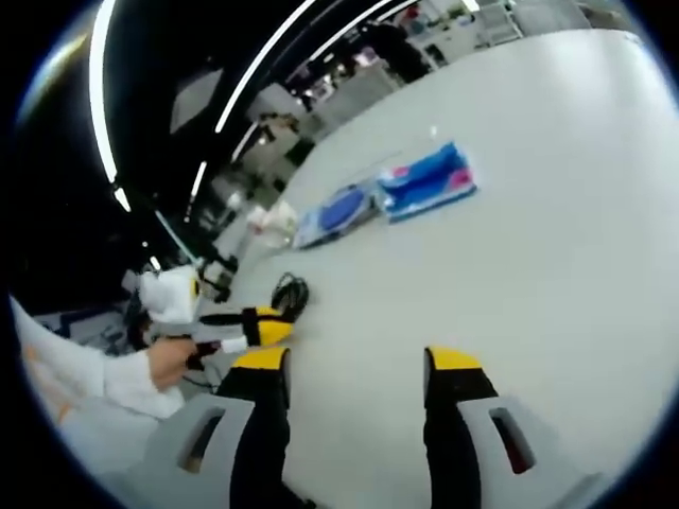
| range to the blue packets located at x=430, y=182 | 27 centimeters |
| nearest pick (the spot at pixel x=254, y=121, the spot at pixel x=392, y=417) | the spot at pixel x=392, y=417 |
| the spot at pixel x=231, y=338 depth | 23 centimeters |
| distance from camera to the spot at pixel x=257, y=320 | 26 centimeters |
